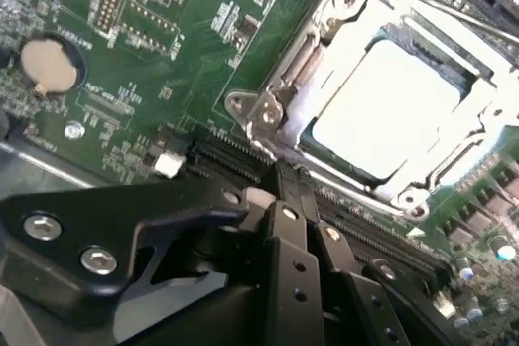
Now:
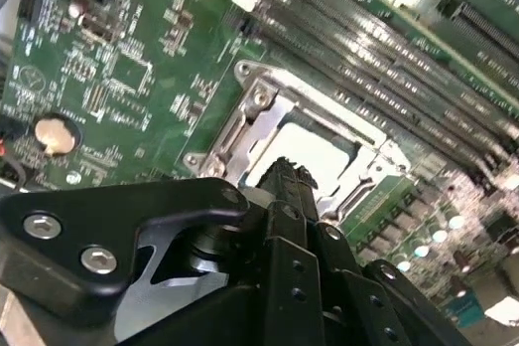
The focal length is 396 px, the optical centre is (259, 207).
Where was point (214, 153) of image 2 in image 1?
[271, 90]
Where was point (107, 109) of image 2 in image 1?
[123, 27]
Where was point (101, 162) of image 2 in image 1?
[112, 108]
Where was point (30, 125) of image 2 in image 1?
[15, 53]
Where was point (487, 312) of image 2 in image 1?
out of view
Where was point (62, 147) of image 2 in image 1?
[58, 84]
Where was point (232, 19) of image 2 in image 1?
out of view
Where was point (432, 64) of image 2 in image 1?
out of view
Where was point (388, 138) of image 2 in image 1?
[514, 68]
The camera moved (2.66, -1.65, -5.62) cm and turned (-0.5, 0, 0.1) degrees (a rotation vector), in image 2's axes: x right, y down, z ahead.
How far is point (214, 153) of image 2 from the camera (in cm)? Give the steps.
Same point in image 1: (271, 90)
Lens distortion: small
Corrected for the turn = (271, 90) rotated by (0.5, 0, -0.1) degrees = (271, 86)
Shift in y = 86 − 153 = -67 px
Pixels from centre = 86 − 207 = -121 px
Depth = (focal length × move down − pixels from centre × move ahead) / shift = (396 × (-1.65) − (-121) × (-5.62)) / (-67) = (-653.4 − 680.02) / (-67) = -1333.42 / (-67) = 19.9 cm
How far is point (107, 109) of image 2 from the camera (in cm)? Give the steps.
Same point in image 1: (123, 27)
Lens distortion: small
Corrected for the turn = (123, 27) rotated by (0.5, 0, -0.1) degrees = (122, 23)
Shift in y = 23 − 109 = -86 px
Pixels from centre = 23 − 207 = -184 px
Depth = (focal length × move down − pixels from centre × move ahead) / shift = (396 × (-1.65) − (-184) × (-5.62)) / (-86) = (-653.4 − 1034.08) / (-86) = -1687.48 / (-86) = 19.6 cm
